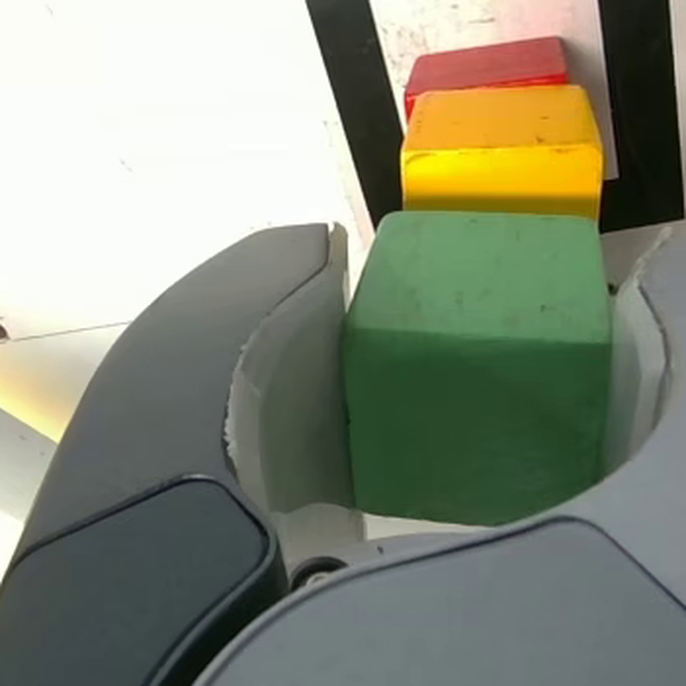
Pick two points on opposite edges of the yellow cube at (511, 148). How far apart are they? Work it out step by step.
Real size ≈ 3.9 cm
Edge pixels: (404, 144), (601, 153)
Size in the image = √((601 − 404)² + (153 − 144)²) = 197 px
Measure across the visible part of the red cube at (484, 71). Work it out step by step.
Real size ≈ 4.2 cm
Edge pixels: (407, 88), (563, 54)
Size in the image = √((563 − 407)² + (88 − 54)²) = 160 px
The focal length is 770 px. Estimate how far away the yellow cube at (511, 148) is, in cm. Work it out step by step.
Depth = focal length × real size ÷ size in the image = 770 × 3.9 ÷ 197 = 15.2 cm
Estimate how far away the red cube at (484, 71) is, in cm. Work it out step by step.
Depth = focal length × real size ÷ size in the image = 770 × 4.2 ÷ 160 = 20.2 cm
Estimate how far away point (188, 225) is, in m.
0.268
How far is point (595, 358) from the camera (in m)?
0.106
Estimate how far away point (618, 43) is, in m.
0.213
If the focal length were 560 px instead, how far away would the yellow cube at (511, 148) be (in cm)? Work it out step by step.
Depth = focal length × real size ÷ size in the image = 560 × 3.9 ÷ 197 = 11.1 cm
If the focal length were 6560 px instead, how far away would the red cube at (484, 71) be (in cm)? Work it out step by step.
Depth = focal length × real size ÷ size in the image = 6560 × 4.2 ÷ 160 = 172.2 cm
